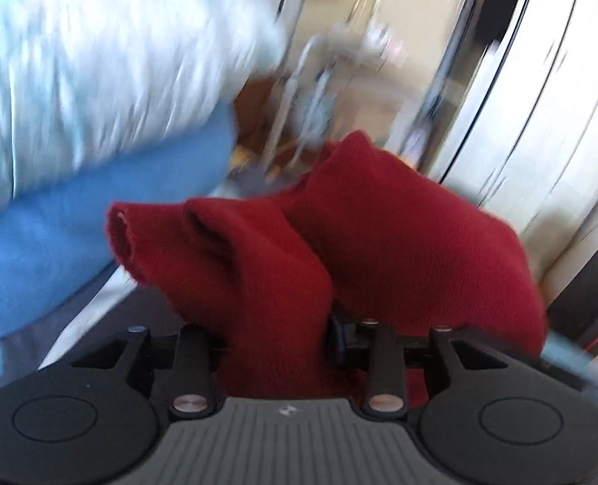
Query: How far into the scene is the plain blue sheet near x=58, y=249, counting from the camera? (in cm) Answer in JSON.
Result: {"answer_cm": 19.5}
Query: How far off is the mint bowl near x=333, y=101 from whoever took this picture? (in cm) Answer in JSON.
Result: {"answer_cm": null}
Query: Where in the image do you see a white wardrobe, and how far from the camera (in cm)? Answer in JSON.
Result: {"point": [548, 110], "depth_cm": 123.2}
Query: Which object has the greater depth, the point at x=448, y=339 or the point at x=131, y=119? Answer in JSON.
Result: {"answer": "point at x=131, y=119"}
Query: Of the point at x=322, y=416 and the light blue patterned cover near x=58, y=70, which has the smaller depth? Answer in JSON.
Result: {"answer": "point at x=322, y=416"}
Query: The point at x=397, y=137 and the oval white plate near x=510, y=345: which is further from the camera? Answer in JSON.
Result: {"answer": null}
